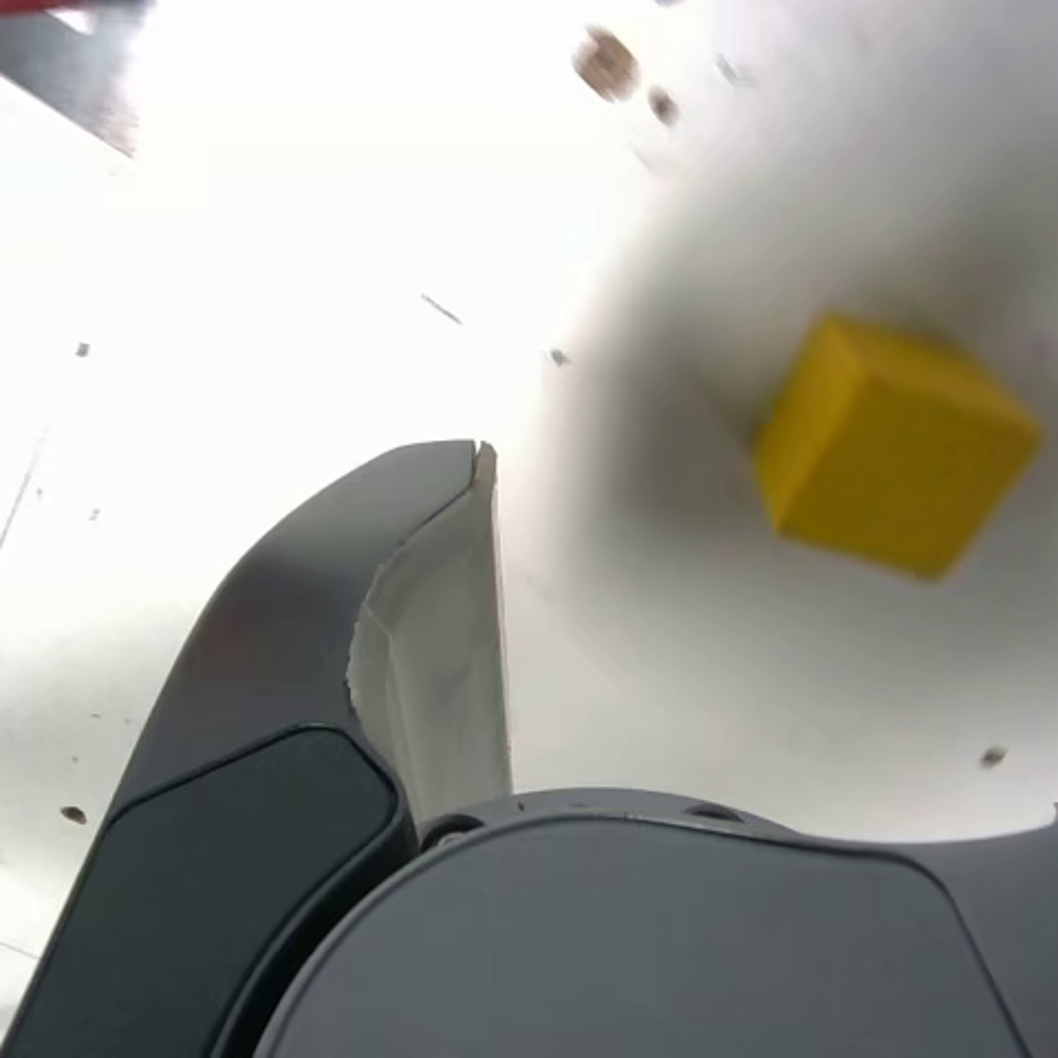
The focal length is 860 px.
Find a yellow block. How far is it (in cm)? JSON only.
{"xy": [891, 446], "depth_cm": 17.4}
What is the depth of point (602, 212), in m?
0.193
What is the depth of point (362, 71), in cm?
18.2
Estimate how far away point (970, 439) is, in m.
0.171
